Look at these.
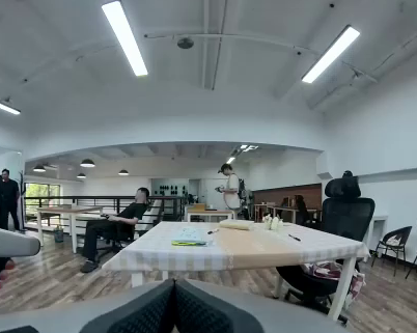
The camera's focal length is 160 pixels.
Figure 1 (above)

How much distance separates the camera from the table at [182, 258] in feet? Approx. 1.8 feet
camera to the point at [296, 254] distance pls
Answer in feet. Approx. 2.0 feet
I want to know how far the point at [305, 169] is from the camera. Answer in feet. Approx. 14.3 feet
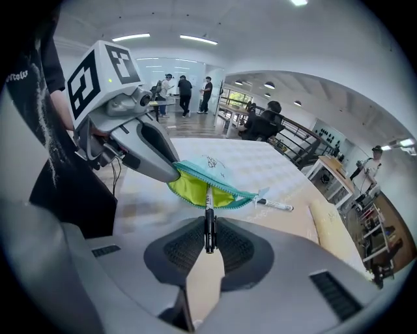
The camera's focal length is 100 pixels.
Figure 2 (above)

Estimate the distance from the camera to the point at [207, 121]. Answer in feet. Approx. 12.4 feet
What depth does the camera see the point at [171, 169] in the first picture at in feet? Approx. 19.5 feet
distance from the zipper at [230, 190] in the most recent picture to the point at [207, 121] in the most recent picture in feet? Approx. 13.6 feet
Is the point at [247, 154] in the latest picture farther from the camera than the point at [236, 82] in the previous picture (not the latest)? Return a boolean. False
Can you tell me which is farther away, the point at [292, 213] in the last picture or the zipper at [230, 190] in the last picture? The point at [292, 213] in the last picture
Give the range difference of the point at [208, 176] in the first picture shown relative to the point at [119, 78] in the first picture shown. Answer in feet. Approx. 9.1 feet
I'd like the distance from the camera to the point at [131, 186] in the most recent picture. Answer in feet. Approx. 0.7 feet
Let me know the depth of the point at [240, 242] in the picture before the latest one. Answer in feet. Approx. 2.5 feet
